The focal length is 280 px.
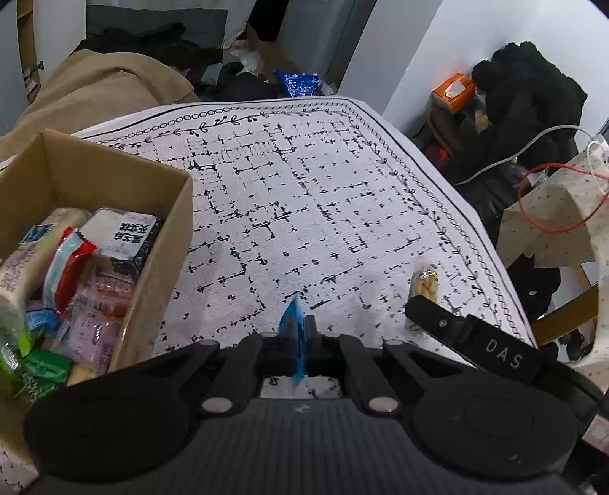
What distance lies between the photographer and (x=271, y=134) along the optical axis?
349 mm

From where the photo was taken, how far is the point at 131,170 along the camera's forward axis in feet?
0.548

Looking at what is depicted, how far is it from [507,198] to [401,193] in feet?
1.604

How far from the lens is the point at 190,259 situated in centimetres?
23.9

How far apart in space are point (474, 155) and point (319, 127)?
49.5 cm

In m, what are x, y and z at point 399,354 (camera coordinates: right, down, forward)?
(0.032, 0.032, 0.083)

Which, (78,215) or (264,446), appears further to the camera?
(78,215)

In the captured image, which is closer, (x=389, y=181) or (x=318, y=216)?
(x=318, y=216)

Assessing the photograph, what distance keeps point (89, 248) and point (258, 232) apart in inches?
6.22

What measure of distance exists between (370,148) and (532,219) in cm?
44.3

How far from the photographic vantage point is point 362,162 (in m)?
0.371

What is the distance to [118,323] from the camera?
14.2 centimetres

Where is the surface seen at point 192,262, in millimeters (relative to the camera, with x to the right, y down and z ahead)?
(-96, 8, 238)

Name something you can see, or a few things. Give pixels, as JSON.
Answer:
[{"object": "thin blue wrapper", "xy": [295, 339]}]

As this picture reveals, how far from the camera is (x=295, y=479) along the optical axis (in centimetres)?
3.8

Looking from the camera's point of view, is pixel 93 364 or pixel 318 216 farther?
pixel 318 216

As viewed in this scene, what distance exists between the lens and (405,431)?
0.164 feet

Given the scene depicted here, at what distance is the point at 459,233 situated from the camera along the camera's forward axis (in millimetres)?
340
